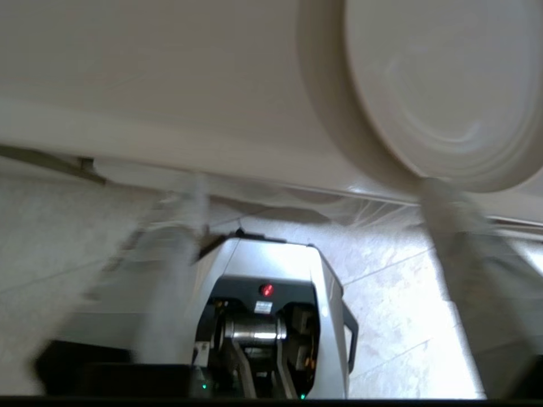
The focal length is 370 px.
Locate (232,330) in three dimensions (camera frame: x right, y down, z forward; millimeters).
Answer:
(-95, 312, 896)

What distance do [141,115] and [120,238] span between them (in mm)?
892

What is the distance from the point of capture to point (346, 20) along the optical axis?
0.726 ft

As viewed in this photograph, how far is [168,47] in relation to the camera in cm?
19.7

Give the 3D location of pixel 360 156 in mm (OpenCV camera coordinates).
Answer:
(57, -30, 234)

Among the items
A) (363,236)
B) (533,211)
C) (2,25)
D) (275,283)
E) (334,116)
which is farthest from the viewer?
(363,236)

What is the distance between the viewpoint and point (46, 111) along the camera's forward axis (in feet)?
0.595

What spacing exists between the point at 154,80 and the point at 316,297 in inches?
31.99

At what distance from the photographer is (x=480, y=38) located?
263mm

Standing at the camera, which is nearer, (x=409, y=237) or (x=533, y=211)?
(x=533, y=211)

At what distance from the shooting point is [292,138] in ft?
0.721

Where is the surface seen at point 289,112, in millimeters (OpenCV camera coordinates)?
(11, -54, 219)

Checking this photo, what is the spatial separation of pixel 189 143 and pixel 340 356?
0.880 meters

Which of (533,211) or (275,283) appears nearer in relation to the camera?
(533,211)

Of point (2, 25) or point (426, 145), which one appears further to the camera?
point (426, 145)

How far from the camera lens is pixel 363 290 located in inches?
44.54

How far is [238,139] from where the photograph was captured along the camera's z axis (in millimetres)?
210

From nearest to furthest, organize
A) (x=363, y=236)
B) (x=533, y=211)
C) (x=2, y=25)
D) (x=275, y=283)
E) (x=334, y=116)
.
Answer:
(x=2, y=25), (x=334, y=116), (x=533, y=211), (x=275, y=283), (x=363, y=236)

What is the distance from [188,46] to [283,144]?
7.4 cm

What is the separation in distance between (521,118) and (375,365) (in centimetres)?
107.3

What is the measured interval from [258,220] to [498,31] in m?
0.839

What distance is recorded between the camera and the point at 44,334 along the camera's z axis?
95.6 cm

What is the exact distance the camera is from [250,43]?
8.29 inches
